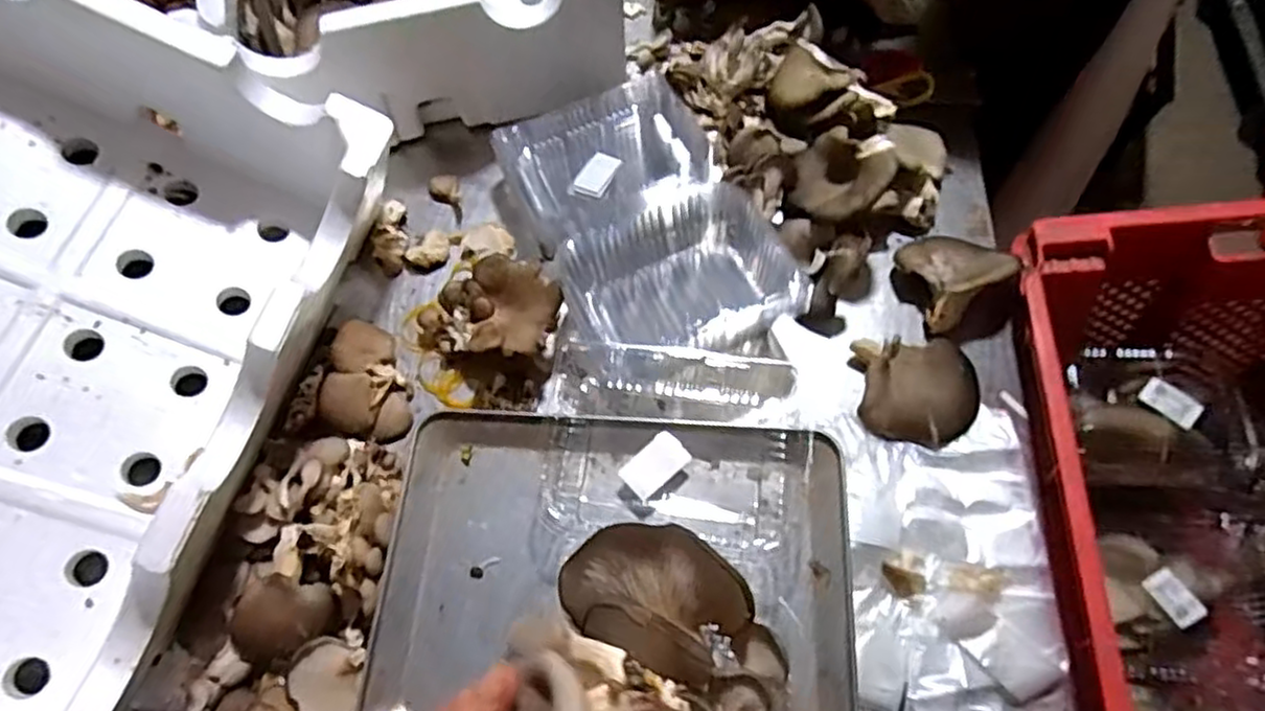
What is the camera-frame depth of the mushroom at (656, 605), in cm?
46.1
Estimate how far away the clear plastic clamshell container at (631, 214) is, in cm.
71.4
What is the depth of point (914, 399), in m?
0.645
